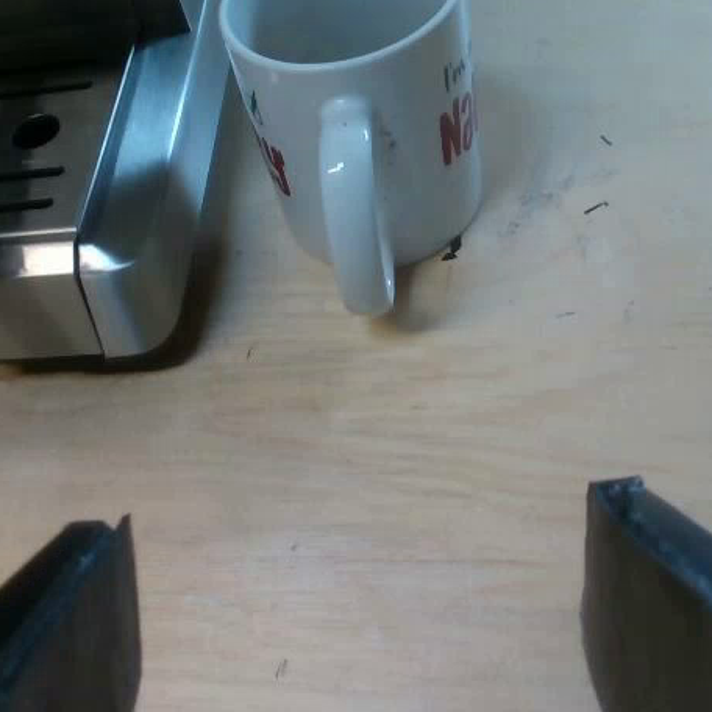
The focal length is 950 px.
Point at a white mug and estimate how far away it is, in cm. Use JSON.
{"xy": [361, 103], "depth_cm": 29.5}
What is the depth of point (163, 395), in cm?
34.8
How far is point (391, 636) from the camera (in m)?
0.28
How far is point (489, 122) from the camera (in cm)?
40.1
